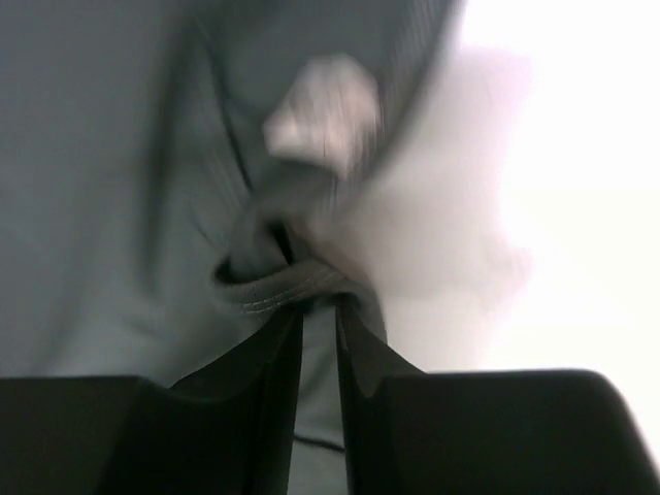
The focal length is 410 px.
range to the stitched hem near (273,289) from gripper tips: 19 millimeters
